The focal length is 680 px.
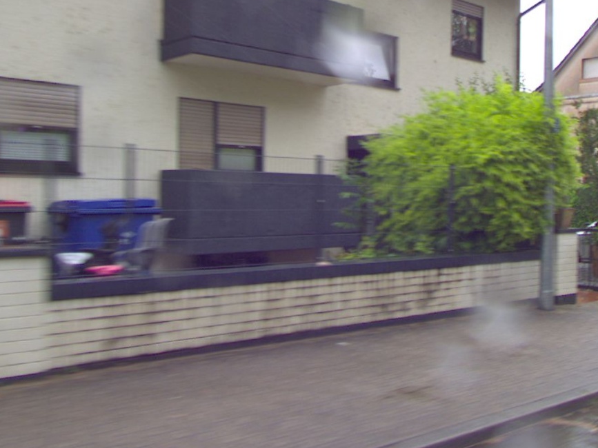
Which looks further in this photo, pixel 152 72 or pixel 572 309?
pixel 152 72

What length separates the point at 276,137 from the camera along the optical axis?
12.2 m

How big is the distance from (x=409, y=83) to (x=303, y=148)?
3.23m

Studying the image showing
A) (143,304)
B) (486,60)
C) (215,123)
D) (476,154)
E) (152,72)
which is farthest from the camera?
(486,60)

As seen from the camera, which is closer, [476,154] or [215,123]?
[476,154]

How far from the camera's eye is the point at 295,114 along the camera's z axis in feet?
40.9

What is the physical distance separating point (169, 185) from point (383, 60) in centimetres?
650

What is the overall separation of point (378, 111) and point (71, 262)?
8508 millimetres

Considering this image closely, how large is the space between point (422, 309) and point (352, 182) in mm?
2629

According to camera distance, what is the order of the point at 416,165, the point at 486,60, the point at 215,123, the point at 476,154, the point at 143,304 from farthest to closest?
the point at 486,60
the point at 215,123
the point at 416,165
the point at 476,154
the point at 143,304

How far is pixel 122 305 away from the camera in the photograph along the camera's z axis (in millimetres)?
5686

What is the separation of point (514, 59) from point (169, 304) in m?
13.3

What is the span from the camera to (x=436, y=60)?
1485 cm

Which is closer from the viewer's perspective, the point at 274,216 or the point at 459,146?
the point at 459,146

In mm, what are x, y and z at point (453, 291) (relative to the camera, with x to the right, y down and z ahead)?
(1850, 781, 8133)

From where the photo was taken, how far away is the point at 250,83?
464 inches

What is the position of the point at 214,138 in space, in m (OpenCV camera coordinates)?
(-1.40, -1.38, 11.44)

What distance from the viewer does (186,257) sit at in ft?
36.6

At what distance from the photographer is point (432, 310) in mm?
7906

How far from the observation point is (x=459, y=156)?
856 cm

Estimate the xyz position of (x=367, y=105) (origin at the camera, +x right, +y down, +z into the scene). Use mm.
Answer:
(1369, -2286, 13546)

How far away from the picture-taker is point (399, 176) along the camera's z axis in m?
9.29

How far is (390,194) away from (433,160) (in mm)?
779
